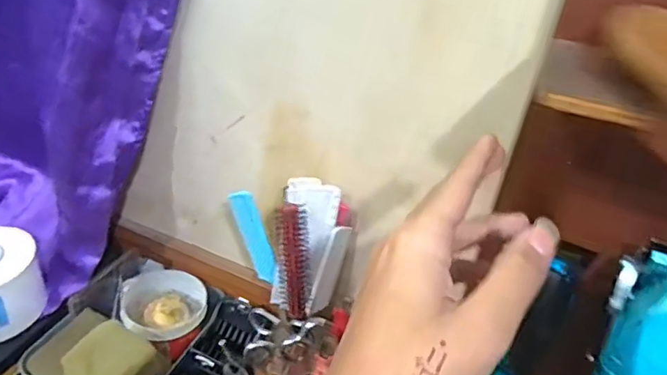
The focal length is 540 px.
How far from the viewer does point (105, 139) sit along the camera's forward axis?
48.6 centimetres

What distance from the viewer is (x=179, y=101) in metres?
0.504

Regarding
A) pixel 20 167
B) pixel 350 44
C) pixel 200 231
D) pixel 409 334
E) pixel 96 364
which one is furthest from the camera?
pixel 20 167

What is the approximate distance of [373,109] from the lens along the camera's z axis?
429 mm

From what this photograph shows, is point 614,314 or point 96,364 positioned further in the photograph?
point 96,364

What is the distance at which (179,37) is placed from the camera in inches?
18.29

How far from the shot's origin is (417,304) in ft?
0.756

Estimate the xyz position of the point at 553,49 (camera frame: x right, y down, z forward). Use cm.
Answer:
(13.5, -8.5, 33.8)

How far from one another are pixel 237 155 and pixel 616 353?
0.340 m

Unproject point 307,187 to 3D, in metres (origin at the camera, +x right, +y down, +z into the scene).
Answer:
(-0.023, -0.001, 0.455)

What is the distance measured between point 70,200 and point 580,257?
425mm

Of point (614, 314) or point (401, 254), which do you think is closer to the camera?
point (401, 254)

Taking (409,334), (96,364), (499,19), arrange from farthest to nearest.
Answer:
(96,364)
(499,19)
(409,334)

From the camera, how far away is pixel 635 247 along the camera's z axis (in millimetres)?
389

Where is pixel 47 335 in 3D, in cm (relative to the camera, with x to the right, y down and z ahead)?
(-28.4, 14.6, 53.5)

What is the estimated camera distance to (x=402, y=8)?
381 millimetres

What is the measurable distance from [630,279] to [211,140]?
35.9 cm

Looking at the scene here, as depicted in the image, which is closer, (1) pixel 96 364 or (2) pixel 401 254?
(2) pixel 401 254

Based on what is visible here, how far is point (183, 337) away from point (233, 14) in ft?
1.075

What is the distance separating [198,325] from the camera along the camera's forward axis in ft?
1.862

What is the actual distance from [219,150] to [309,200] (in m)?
0.116

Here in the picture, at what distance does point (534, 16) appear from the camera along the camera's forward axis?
352 millimetres

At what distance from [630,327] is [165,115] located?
0.424 m
